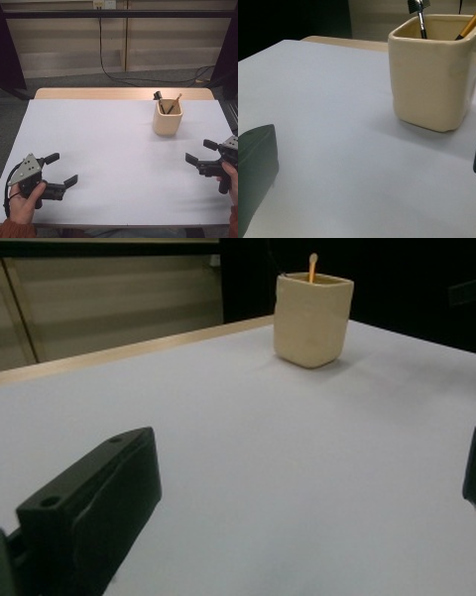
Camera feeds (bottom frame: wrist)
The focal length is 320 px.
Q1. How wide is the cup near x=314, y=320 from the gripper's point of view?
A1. 10.1 centimetres

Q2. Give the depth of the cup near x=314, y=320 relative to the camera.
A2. 40.1 centimetres

